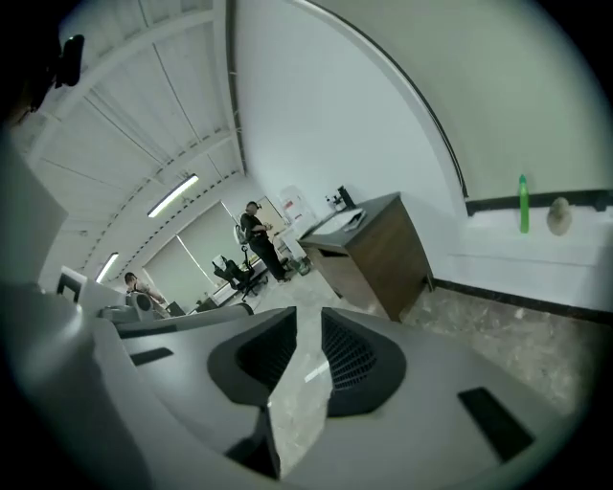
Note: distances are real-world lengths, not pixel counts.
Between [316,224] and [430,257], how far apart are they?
0.94 meters

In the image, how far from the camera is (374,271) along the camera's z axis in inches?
26.44

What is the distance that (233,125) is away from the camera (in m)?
1.89

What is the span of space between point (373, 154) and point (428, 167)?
30.8 centimetres

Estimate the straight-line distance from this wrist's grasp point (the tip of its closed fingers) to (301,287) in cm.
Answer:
231.8

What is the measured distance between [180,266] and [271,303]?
352.2cm

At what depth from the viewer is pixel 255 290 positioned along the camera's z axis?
366.1 cm

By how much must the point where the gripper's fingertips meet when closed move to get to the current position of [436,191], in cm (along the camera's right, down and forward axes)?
(62.5, -29.7, 43.2)

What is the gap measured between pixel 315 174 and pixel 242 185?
355.7 cm

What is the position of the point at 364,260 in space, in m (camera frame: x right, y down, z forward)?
(0.270, 0.085, 0.654)

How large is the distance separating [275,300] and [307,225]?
4.879 ft

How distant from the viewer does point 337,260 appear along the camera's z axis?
2.560ft

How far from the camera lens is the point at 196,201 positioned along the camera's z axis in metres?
3.68

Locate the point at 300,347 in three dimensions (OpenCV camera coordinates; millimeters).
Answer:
(-64, 1004, 1209)

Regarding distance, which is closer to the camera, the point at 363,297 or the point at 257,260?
the point at 363,297

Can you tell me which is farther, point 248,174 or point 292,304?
point 248,174

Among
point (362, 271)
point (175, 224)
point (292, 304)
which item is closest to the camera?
point (362, 271)

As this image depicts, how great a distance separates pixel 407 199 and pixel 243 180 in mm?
4447

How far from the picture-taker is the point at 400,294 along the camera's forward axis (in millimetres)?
733

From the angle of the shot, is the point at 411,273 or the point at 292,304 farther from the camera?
the point at 292,304

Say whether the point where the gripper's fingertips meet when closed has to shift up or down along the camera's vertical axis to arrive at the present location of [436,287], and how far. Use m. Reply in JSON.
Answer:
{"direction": "down", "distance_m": 0.287}

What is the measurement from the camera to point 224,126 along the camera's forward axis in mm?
2014

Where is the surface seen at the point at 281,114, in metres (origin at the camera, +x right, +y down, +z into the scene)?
(-0.229, -1.140, 1.029)

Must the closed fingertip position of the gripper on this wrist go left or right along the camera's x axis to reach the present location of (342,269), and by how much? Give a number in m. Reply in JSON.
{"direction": "right", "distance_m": 0.209}

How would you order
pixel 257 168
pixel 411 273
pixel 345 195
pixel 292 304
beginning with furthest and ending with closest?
pixel 257 168 > pixel 292 304 > pixel 345 195 > pixel 411 273

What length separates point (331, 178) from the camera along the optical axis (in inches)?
45.09

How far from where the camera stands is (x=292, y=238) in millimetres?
2592
